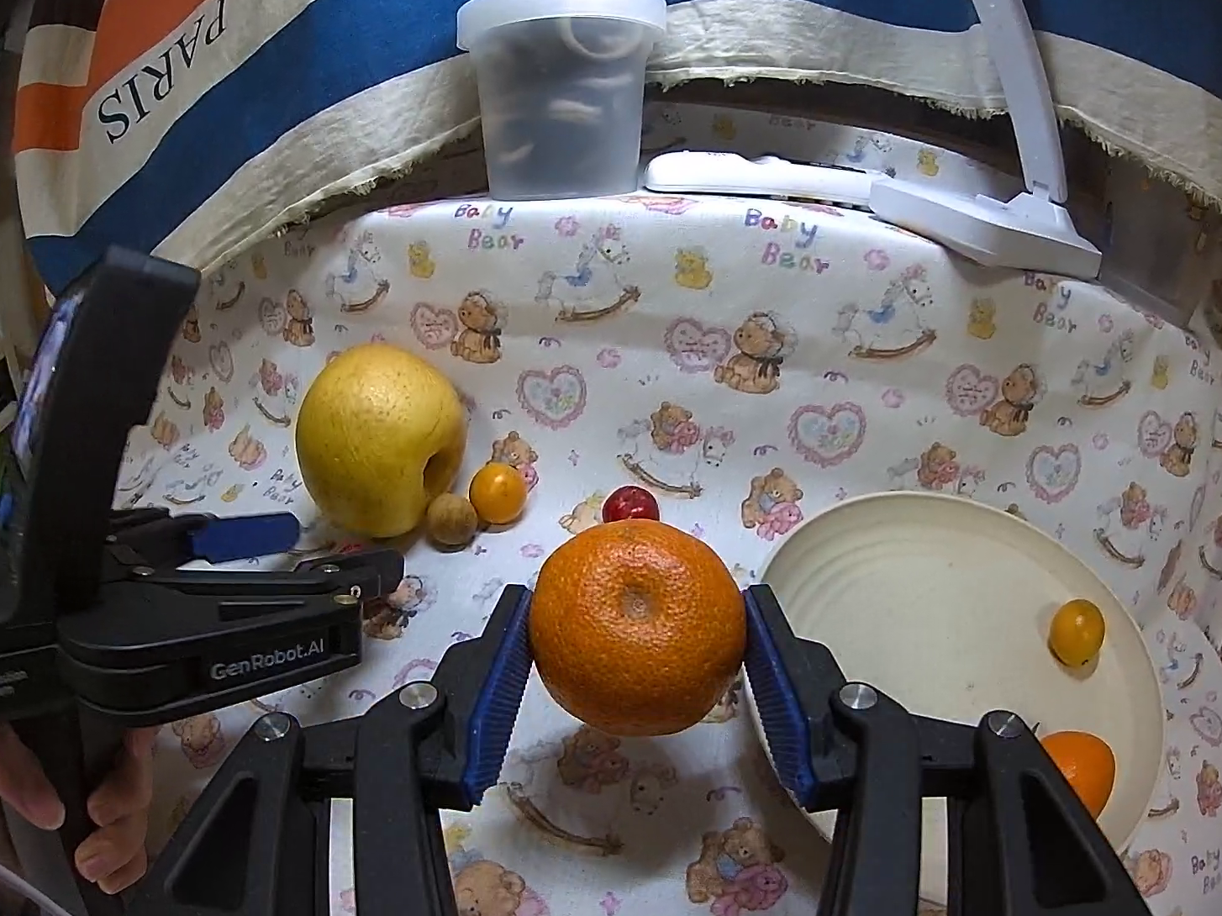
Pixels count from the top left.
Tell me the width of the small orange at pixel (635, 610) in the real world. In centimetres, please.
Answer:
4.6
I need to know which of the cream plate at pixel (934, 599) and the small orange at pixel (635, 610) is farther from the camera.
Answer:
cream plate
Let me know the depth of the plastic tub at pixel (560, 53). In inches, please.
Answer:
6.7
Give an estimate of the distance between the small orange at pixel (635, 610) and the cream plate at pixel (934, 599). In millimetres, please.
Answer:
168
